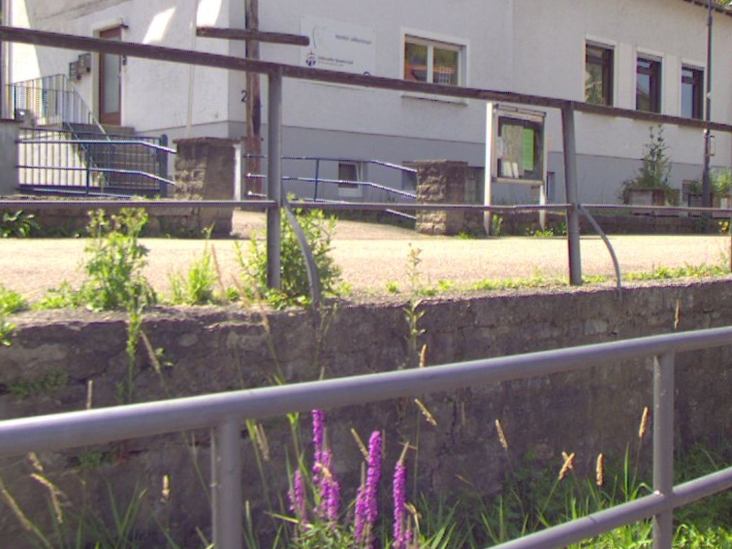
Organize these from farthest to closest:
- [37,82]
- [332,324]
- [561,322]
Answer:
[37,82], [561,322], [332,324]

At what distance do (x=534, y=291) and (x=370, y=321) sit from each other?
3.57 feet

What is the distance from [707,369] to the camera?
19.6ft

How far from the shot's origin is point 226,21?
54.1 feet

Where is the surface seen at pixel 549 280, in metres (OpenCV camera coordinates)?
(0.99, 0.03, 5.30)

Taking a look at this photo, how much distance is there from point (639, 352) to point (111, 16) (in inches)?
640

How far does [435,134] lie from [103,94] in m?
7.05

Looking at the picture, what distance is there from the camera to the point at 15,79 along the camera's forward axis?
73.3 feet

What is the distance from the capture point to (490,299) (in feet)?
14.9

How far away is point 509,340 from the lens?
4.61 meters

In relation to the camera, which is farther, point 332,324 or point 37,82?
point 37,82

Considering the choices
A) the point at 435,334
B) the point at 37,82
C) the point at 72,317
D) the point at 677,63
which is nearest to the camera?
the point at 72,317

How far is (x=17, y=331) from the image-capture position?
304cm

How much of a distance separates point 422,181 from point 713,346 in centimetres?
758

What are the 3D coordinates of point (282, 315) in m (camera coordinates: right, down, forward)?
(-0.33, 0.15, 3.74)

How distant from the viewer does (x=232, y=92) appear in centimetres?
1654

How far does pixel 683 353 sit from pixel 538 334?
1.36m

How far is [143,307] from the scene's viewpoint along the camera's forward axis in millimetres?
3519

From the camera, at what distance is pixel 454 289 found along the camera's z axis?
15.2ft

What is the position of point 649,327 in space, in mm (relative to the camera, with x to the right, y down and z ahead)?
(1556, 278, 5434)

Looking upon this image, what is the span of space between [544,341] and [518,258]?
2.28 metres

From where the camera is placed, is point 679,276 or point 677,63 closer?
point 679,276

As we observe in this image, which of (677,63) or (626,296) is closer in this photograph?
(626,296)
